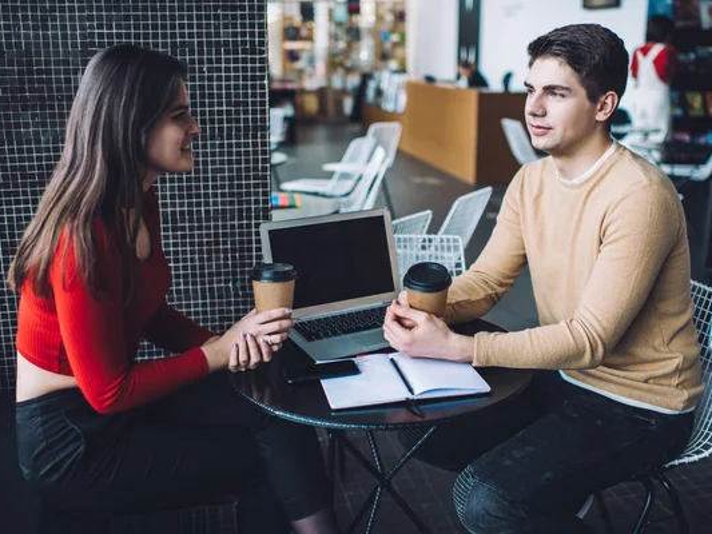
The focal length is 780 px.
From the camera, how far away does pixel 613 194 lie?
168 centimetres

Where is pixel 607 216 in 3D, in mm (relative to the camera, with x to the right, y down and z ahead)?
(543, -108, 1677)

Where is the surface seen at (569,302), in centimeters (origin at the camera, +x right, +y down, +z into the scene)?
(50, 8, 181)

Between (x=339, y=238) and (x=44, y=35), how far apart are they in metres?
1.43

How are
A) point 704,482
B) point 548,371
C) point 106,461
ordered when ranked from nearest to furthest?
1. point 106,461
2. point 548,371
3. point 704,482

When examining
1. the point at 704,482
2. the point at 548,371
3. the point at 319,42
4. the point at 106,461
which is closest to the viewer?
the point at 106,461

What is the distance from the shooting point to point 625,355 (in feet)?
5.71

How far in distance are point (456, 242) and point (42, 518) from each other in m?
1.70

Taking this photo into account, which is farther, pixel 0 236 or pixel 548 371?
pixel 0 236

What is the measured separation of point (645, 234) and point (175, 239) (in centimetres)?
176

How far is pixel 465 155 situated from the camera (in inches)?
342

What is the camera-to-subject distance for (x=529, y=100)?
177cm

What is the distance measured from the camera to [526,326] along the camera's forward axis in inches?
160

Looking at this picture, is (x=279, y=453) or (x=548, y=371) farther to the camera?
(x=548, y=371)

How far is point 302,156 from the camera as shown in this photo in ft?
34.8

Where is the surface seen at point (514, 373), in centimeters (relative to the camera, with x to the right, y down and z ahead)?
(34, 23, 167)

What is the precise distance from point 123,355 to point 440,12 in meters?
13.2

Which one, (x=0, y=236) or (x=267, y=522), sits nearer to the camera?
(x=267, y=522)

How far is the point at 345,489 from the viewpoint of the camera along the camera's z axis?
101 inches

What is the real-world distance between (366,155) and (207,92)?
126 inches

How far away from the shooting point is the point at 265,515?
5.71 feet

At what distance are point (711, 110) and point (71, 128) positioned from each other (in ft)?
26.5

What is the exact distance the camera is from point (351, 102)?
1602cm
